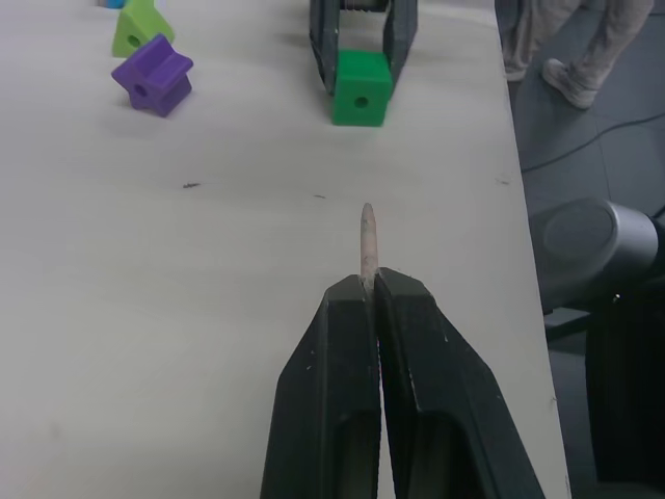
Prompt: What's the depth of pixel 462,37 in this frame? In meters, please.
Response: around 0.29 m

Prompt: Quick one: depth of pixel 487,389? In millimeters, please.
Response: around 64 mm

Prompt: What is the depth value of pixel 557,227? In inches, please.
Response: around 14 in

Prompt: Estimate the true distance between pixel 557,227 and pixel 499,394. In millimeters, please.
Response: around 338 mm

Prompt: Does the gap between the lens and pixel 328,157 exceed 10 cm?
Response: yes

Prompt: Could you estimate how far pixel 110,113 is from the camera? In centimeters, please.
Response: around 22 cm

